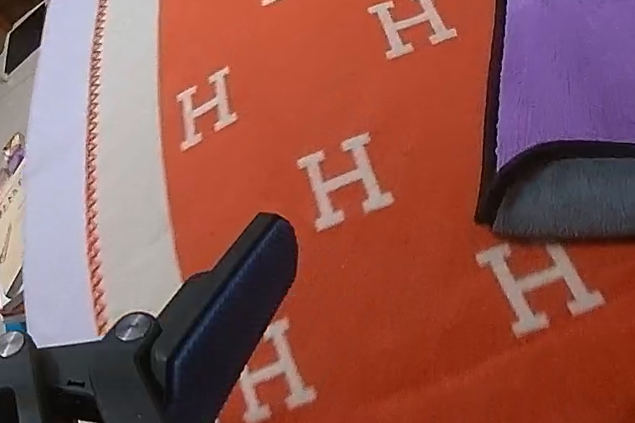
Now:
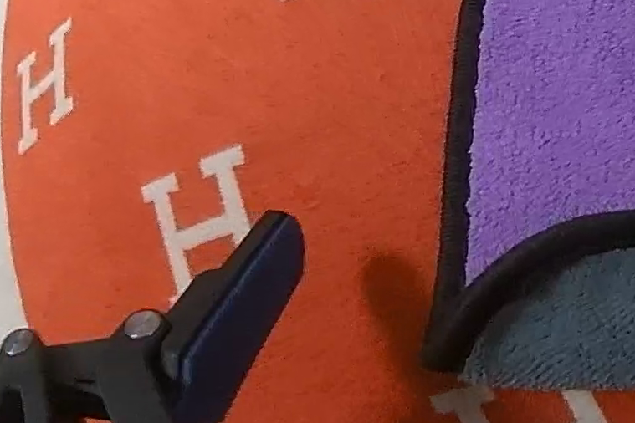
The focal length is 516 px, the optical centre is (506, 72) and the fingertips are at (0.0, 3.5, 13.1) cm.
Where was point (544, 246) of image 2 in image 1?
[531, 155]
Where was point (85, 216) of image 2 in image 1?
[246, 182]
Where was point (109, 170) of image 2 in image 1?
[267, 154]
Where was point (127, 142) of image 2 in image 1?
[283, 137]
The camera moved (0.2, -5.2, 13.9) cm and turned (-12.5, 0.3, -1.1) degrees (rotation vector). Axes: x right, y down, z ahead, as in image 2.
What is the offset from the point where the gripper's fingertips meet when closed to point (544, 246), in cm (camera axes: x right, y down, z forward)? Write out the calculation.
Match in image 1: (531, 155)
Lens distortion: small
With the camera's turn undone = (531, 155) rotated by (12.5, -0.3, 1.1) degrees = (528, 42)
Shift in y = 42 - 246 = -204 px
Pixels from centre = 42 - 72 = -30 px
Depth = (focal length * move down - pixels from centre * move ahead) / shift = (516 * (-5.2) - (-30) * 13.9) / (-204) = (-2683.2 - (-417)) / (-204) = -2266.2 / (-204) = 11.1 cm
Right of the camera ~ 0.9 cm
Down from the camera ~ 3.9 cm
From the fingertips = (right, down, depth) - fingertips = (0.9, 3.9, 11.1) - (0.0, 3.5, 13.1) = (0.9, 0.4, -2.0) cm
Is that point where the fingertips would close? yes
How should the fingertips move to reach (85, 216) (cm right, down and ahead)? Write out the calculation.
Match in image 1: (246, 182)
Lens distortion: too large to triangulate
Estimated depth ~ 13.8 cm
Right of the camera ~ -15.6 cm
Down from the camera ~ 5.3 cm
From the fingertips = (right, down, depth) - fingertips = (-15.6, 5.3, 13.8) - (0.0, 3.5, 13.1) = (-15.6, 1.8, 0.7) cm
Is that point where the fingertips would close? no
